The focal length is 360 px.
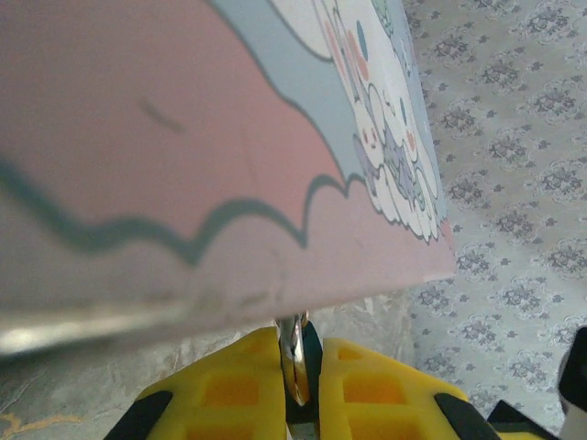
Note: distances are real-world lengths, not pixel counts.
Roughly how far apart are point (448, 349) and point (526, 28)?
51.6 centimetres

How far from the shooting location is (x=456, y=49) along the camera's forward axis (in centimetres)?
56.9

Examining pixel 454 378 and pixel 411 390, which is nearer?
pixel 411 390

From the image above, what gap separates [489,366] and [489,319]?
0.078 m

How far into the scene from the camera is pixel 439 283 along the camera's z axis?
60.5cm

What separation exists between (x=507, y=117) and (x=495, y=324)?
32.7cm

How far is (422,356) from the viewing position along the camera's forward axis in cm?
62.4

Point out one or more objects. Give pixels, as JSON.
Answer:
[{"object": "metal ring", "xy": [293, 362]}]

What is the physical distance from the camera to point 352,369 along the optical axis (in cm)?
7.1

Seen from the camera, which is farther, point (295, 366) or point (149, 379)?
point (149, 379)

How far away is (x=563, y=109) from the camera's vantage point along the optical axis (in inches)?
20.33

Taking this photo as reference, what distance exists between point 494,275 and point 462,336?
116mm

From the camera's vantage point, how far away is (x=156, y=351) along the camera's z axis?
122 millimetres

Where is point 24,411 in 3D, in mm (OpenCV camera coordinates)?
(-66, 46, 86)

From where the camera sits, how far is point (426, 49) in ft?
1.929

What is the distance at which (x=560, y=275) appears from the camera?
532 millimetres

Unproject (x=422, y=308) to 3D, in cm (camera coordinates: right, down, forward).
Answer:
(21.5, 15.2, 61.9)

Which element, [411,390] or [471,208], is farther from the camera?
[471,208]
